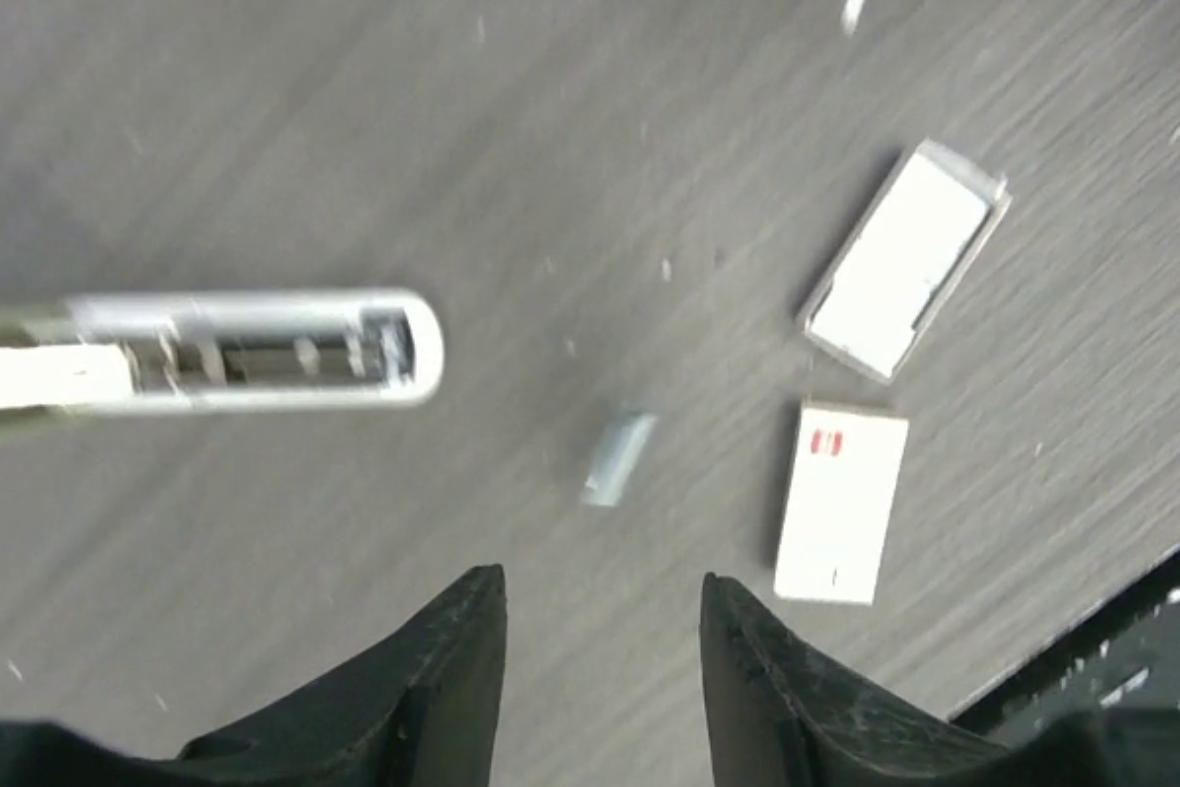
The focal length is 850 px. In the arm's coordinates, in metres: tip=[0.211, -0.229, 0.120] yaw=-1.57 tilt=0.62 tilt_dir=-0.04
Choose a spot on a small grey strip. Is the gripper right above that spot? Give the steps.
Small grey strip: pixel (620, 456)
Where the gripper would land: (591, 447)
Error right in the picture ≈ 0.008 m
Error up in the picture ≈ -0.003 m
Picture right, in the arm's axes = (cos(yaw), sin(yaw)) = (cos(-1.57), sin(-1.57)) = (0.001, -1.000)
Picture up, in the arm's axes = (-sin(yaw), cos(yaw)) = (1.000, 0.001)
Move = error right * picture right + error up * picture up = 0.008 * (0.001, -1.000) + (-0.003) * (1.000, 0.001) = (-0.003, -0.008) m
Goal = tip + move = (0.211, -0.229) + (-0.003, -0.008) = (0.208, -0.237) m
Length of the move = sqrt((-0.003)^2 + (-0.008)^2) = 0.009 m
Lined up (within 0.02 m)? 0.009 < 0.02, so yes
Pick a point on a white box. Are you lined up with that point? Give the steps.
White box: pixel (843, 503)
Where the gripper would land: (591, 447)
Error right in the picture ≈ 0.071 m
Error up in the picture ≈ -0.014 m
Picture right, in the arm's axes = (cos(yaw), sin(yaw)) = (cos(-1.57), sin(-1.57)) = (0.001, -1.000)
Picture up, in the arm's axes = (-sin(yaw), cos(yaw)) = (1.000, 0.001)
Move = error right * picture right + error up * picture up = 0.071 * (0.001, -1.000) + (-0.014) * (1.000, 0.001) = (-0.014, -0.071) m
Goal = tip + move = (0.211, -0.229) + (-0.014, -0.071) = (0.197, -0.300) m
Length of the move = sqrt((-0.014)^2 + (-0.071)^2) = 0.072 m
Lined up (within 0.02 m)? 0.072 >= 0.02, so no
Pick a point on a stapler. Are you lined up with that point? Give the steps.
Stapler: pixel (251, 350)
Where the gripper would land: (591, 447)
Error right in the picture ≈ -0.086 m
Error up in the picture ≈ 0.031 m
Picture right, in the arm's axes = (cos(yaw), sin(yaw)) = (cos(-1.57), sin(-1.57)) = (0.001, -1.000)
Picture up, in the arm's axes = (-sin(yaw), cos(yaw)) = (1.000, 0.001)
Move = error right * picture right + error up * picture up = -0.086 * (0.001, -1.000) + 0.031 * (1.000, 0.001) = (0.031, 0.086) m
Goal = tip + move = (0.211, -0.229) + (0.031, 0.086) = (0.242, -0.143) m
Length of the move = sqrt(0.031^2 + 0.086^2) = 0.091 m
Lined up (within 0.02 m)? 0.091 >= 0.02, so no
